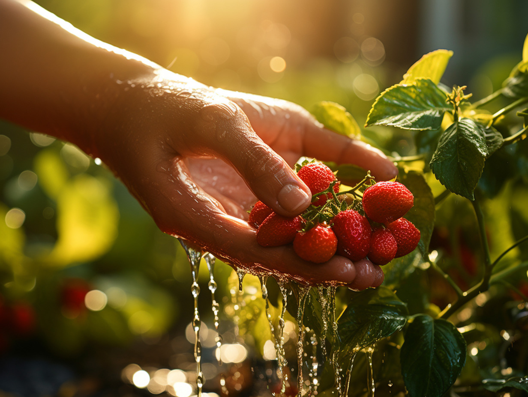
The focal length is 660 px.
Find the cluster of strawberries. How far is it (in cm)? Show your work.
Position in the image: (341, 222)
Opposite edges: (248, 220), (419, 231)
Span in pixels = √((419 − 248)² + (231 − 220)²) = 171 px
True span ≈ 9.0 cm
Depth = focal length × true span / span in pixels = 660 × 9.0 / 171 = 34.7 cm
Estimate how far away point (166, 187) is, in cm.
39.7
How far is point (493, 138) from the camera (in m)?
0.365
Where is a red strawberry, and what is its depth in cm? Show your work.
Position in the image: (387, 201)
Opposite edges: (362, 205), (413, 197)
Span in pixels = √((413 − 362)² + (205 − 197)²) = 52 px
True span ≈ 2.7 cm
Depth = focal length × true span / span in pixels = 660 × 2.7 / 52 = 34.3 cm
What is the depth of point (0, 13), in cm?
48.2
